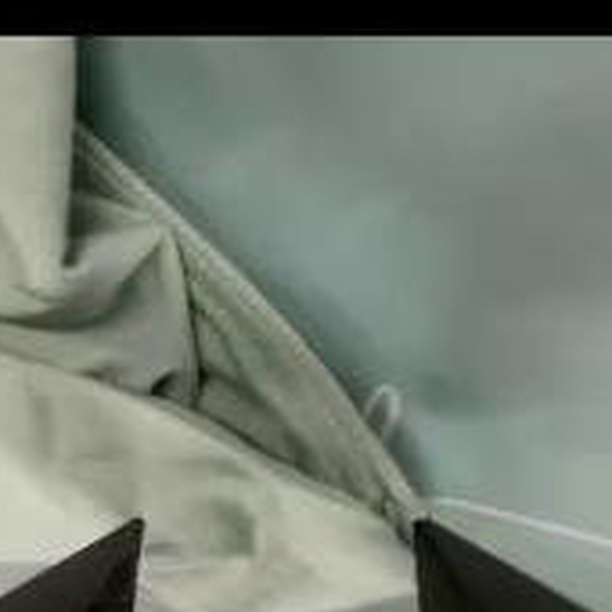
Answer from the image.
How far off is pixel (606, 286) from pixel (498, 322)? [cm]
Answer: 2.0
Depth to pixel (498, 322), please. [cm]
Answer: 15.4
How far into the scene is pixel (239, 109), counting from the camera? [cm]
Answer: 15.9
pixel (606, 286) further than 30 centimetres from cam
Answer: no
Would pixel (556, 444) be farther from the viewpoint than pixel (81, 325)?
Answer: no
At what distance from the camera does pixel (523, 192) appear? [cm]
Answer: 14.2
